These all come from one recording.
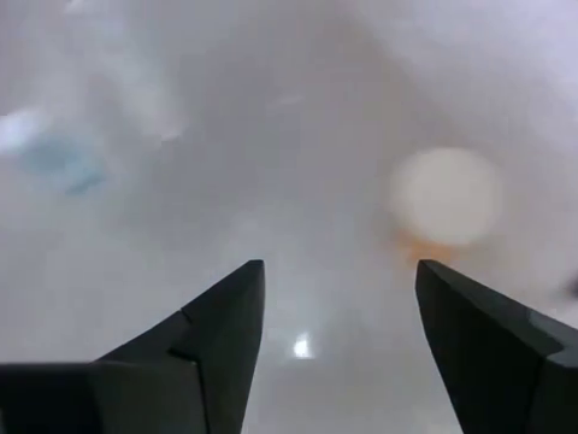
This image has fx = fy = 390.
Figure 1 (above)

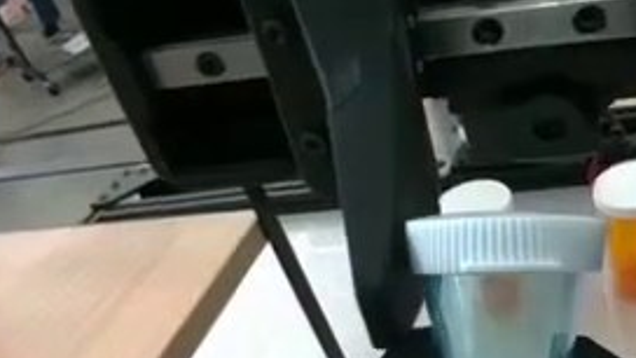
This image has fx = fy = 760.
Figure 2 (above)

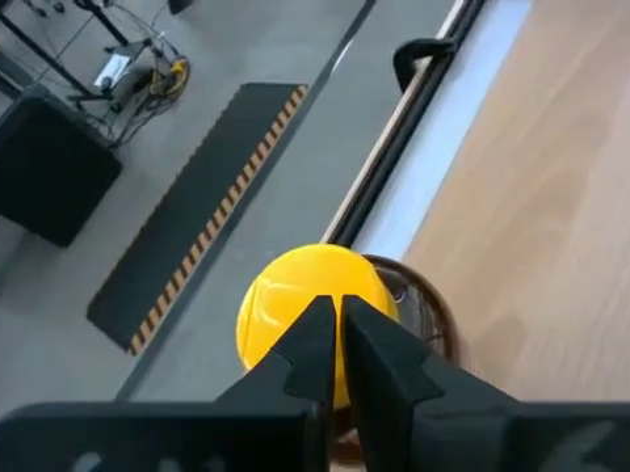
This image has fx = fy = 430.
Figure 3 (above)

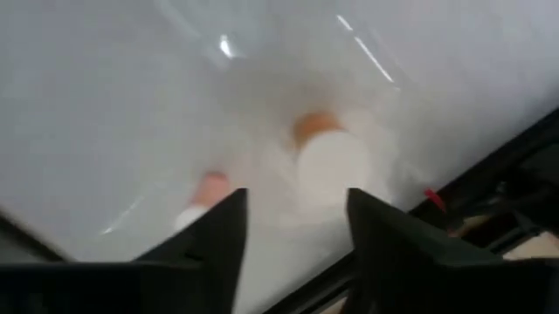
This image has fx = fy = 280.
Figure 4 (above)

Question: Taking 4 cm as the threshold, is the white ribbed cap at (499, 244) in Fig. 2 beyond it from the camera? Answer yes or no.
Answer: Yes.

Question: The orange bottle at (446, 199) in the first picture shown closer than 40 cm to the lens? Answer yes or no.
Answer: Yes.

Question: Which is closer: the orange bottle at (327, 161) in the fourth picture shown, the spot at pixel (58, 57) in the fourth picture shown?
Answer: The orange bottle at (327, 161) in the fourth picture shown.

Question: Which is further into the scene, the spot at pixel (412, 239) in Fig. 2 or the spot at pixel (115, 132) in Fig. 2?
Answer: The spot at pixel (115, 132) in Fig. 2.

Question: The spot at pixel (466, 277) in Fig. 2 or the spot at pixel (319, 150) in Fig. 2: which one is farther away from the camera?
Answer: The spot at pixel (319, 150) in Fig. 2.

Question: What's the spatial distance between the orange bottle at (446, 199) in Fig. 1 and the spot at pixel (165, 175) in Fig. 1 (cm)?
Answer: 18.8 cm.

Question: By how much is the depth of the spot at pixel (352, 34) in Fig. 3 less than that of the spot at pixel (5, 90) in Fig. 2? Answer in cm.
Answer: 200.6 cm.

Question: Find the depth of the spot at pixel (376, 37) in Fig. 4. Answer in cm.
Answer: 18.7 cm.

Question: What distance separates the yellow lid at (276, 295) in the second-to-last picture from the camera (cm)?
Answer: 11.6 cm.

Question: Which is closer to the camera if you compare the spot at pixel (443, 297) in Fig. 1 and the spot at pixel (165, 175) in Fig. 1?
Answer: The spot at pixel (443, 297) in Fig. 1.

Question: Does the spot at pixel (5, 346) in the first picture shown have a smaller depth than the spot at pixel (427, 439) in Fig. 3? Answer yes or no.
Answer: No.

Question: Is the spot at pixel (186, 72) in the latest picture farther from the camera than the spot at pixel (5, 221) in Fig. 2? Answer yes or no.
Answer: No.

